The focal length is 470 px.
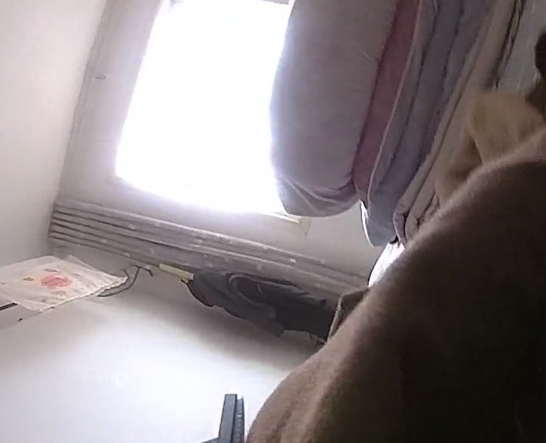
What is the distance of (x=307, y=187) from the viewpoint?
1.08 m

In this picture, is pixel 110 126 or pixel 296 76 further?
pixel 110 126

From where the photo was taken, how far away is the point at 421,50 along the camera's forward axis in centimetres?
87.5

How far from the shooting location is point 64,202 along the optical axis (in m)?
3.09

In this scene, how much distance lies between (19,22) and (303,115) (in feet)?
7.07

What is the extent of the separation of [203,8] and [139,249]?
1.72 m

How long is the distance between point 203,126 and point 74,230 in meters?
1.16

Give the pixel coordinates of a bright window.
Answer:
(201, 93)

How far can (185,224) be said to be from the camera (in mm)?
3009

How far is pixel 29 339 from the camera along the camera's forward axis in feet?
6.55

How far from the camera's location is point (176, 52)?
3.01m

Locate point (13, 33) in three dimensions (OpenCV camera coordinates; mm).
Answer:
(-1433, -1133, 2205)

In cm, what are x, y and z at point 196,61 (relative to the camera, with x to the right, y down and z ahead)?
(-49.9, -109.0, 298.7)

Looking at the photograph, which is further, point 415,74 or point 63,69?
point 63,69

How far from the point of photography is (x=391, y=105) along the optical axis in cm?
97.3

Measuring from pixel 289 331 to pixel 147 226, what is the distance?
115.2 centimetres

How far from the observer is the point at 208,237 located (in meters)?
2.95
